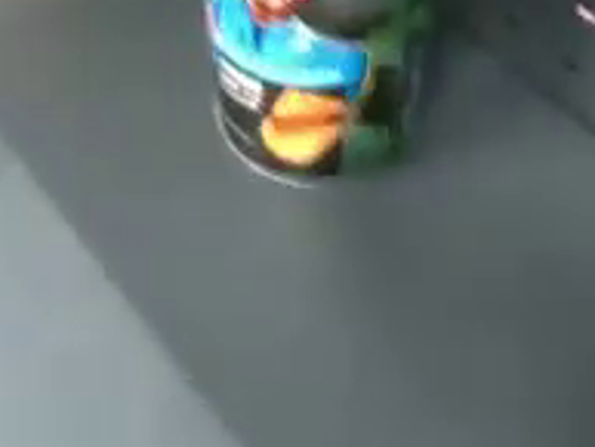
- What's the depth of point (x=331, y=420) in this frame?
- Somewhere near 11.9 inches.
- How far is point (x=448, y=94) from where the picture was taken?
- Somewhere near 14.2 inches.
- Say the depth of point (x=328, y=41).
- It's roughly 10.6 inches from the lens.
- Estimate the camera's range to point (x=220, y=241).
- That's 13.0 inches.
